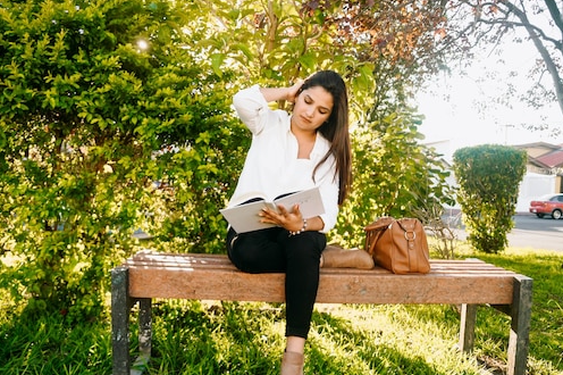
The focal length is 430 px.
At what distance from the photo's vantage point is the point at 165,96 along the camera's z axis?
8.91ft

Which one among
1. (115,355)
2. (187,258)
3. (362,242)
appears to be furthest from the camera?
(362,242)

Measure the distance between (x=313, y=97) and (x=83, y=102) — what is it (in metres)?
1.36

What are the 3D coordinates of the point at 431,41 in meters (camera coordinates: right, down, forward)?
(1.65, -1.60, 4.67)

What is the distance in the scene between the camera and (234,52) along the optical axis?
11.2ft

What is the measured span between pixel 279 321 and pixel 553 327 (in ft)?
7.42

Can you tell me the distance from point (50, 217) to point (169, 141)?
2.79ft

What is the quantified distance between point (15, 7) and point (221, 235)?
6.18 feet

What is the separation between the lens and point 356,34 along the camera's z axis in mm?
4222

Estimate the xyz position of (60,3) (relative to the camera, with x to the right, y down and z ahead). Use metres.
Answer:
(-1.34, -1.11, 2.68)

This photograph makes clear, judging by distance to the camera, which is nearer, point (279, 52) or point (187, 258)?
point (187, 258)

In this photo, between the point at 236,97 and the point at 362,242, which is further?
the point at 362,242

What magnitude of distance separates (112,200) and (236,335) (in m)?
1.23

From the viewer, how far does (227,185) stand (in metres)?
3.10

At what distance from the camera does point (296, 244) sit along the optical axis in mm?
2152

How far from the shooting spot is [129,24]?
294cm

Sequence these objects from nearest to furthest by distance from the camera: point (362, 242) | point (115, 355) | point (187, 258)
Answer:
point (115, 355) < point (187, 258) < point (362, 242)

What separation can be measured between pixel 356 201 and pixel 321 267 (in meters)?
1.03

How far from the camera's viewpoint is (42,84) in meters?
2.66

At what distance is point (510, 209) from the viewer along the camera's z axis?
285 inches

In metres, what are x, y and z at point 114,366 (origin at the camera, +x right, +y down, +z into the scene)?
(-0.83, 0.88, 2.13)

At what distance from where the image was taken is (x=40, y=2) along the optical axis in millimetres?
2777

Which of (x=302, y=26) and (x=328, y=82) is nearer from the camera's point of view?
(x=328, y=82)
